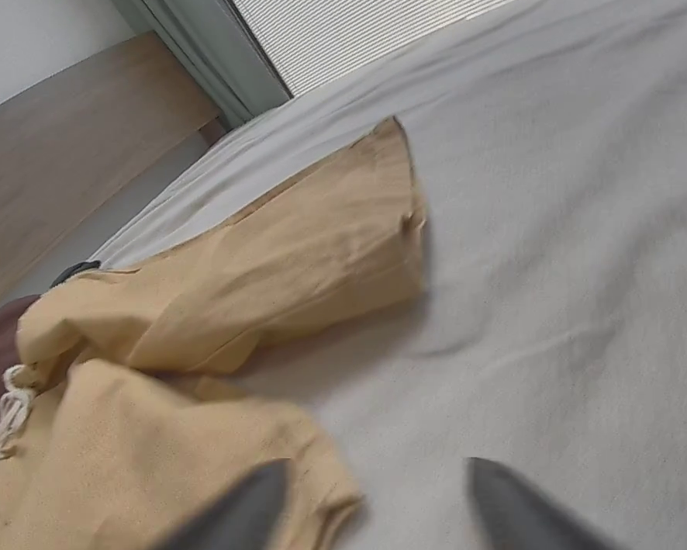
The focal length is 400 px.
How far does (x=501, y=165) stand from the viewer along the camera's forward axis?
0.20 meters

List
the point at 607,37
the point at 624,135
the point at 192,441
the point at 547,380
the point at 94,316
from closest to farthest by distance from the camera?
the point at 547,380
the point at 192,441
the point at 624,135
the point at 94,316
the point at 607,37

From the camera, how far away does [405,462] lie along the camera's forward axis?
0.365ft

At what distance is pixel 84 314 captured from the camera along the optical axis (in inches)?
9.17

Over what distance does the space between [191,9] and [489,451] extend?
4.639 feet

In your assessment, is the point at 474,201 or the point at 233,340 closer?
the point at 233,340

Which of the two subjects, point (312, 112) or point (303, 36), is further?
point (303, 36)

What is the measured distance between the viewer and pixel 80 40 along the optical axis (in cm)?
107.0

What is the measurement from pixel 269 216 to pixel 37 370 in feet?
0.87

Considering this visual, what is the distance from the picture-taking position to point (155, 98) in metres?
1.18

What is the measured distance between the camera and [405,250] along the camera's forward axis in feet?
0.47

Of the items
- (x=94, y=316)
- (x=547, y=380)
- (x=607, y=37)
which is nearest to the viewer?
(x=547, y=380)

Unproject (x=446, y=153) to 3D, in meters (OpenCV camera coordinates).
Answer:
(0.068, -0.081, 0.255)

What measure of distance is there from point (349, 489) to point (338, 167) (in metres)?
0.26

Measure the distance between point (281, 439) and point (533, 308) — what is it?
9.6cm

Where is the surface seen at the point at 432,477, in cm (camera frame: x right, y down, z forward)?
(2.4, 5.6, 10.3)

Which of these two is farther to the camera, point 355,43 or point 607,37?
point 355,43

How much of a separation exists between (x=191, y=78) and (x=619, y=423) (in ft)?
5.05

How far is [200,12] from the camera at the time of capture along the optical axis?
42.73 inches

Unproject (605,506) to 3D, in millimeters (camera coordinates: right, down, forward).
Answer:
(56, 52, 70)

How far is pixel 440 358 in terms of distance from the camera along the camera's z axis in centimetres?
13.2

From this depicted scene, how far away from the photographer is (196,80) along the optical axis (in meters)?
1.27

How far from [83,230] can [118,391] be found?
3.335 ft
